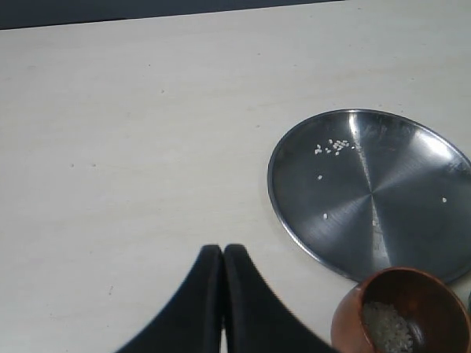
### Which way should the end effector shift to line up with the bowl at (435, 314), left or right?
right

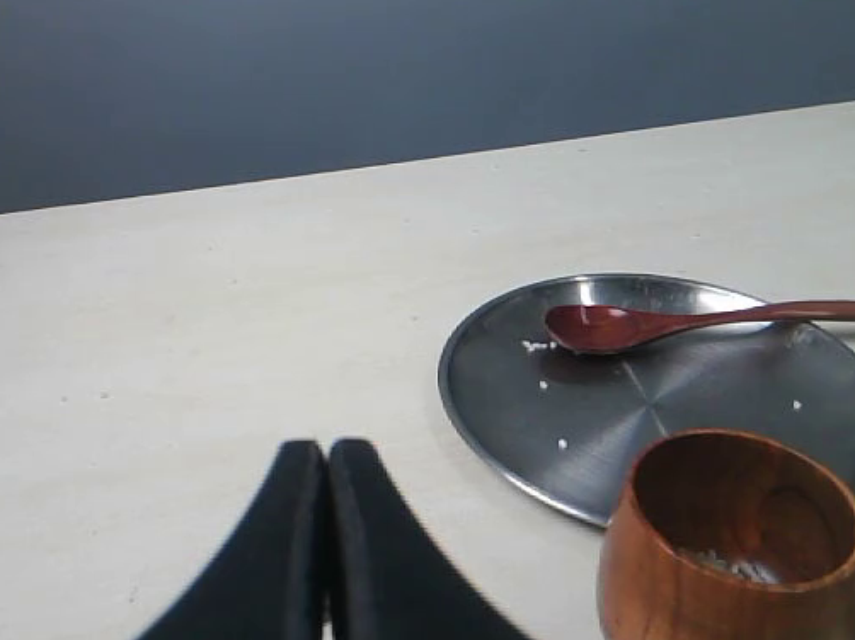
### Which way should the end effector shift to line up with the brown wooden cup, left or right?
right

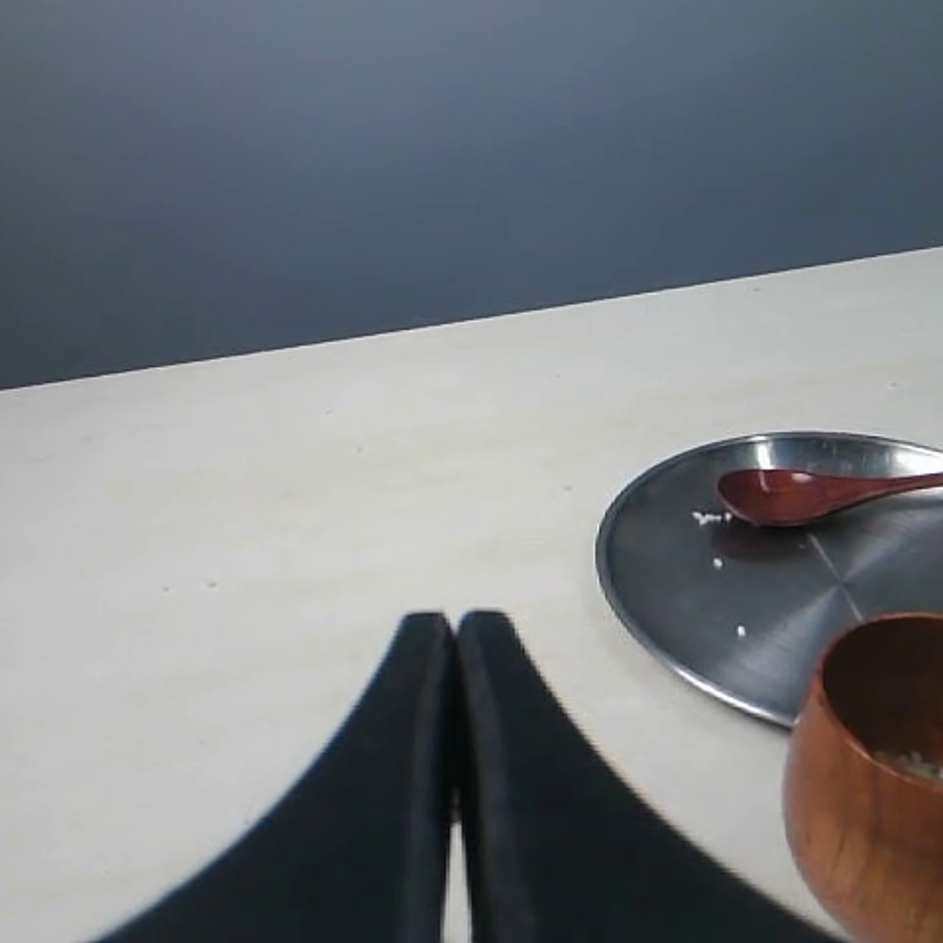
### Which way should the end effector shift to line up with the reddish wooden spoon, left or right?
right

